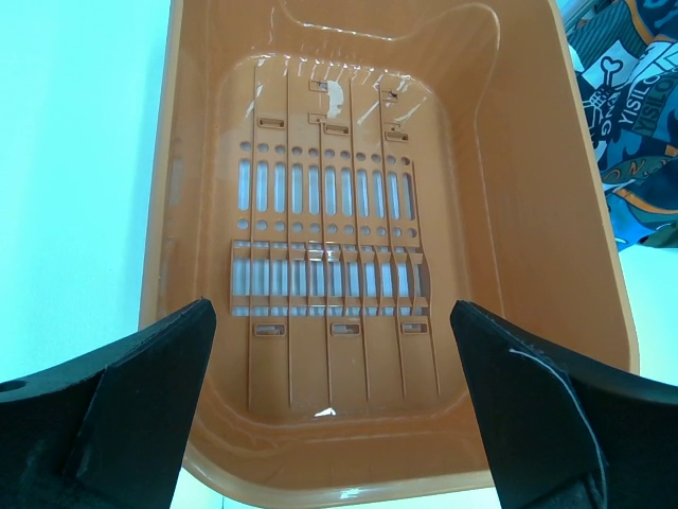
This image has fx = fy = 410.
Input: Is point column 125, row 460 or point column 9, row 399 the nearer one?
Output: point column 9, row 399
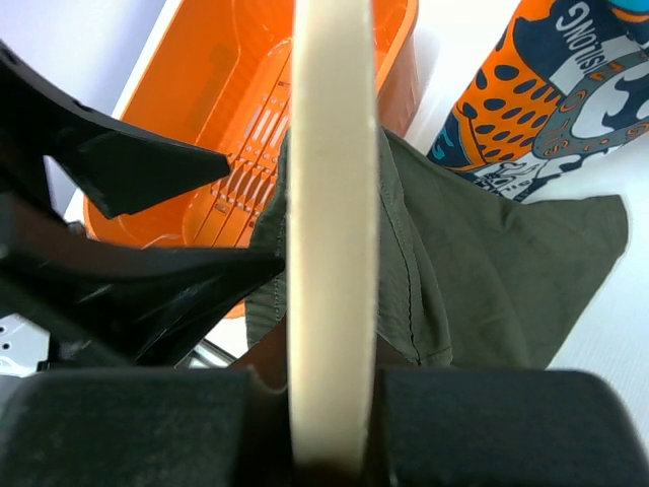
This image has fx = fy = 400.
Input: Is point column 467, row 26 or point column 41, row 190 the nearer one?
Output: point column 41, row 190
